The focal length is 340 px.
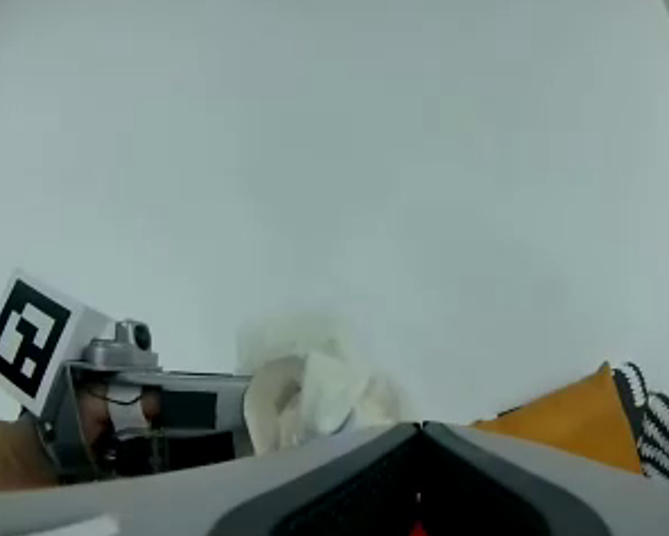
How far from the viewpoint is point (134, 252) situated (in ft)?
2.771

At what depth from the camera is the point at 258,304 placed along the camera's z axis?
836 mm

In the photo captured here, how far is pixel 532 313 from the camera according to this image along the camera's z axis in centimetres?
81.7

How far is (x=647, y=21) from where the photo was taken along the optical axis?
0.796 m

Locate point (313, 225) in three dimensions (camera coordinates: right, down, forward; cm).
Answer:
(-5.3, -10.3, 83.2)

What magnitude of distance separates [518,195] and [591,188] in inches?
10.22

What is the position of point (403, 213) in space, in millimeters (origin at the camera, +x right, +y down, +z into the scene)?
(167, -135, 826)

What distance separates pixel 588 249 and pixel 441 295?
1.570 ft

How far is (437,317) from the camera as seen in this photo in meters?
0.824

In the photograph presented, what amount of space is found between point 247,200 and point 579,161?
3.053ft

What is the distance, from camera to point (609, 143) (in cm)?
80.7

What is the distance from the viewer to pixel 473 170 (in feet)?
2.691

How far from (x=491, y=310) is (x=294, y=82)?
30.80 inches

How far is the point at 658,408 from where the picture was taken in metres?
0.669

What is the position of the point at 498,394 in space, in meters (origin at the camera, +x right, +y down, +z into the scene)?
(0.432, 0.350, 0.820)

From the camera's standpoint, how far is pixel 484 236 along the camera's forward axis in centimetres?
82.0

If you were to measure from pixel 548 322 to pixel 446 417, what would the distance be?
1.273 feet

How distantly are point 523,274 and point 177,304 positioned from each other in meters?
0.890
